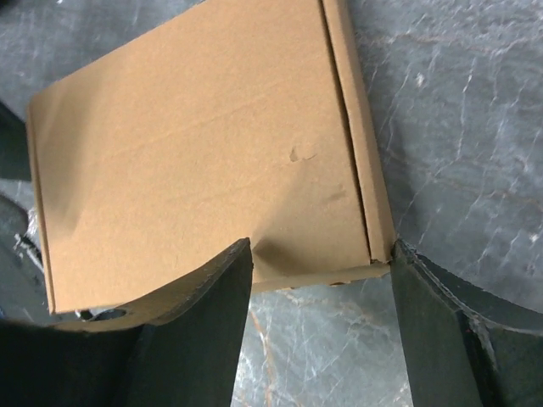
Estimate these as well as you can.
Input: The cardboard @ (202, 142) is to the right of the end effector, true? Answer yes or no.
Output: no
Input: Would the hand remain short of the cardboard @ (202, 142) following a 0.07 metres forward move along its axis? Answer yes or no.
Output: no
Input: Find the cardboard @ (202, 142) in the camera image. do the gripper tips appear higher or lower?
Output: lower
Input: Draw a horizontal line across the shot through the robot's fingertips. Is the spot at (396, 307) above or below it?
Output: below
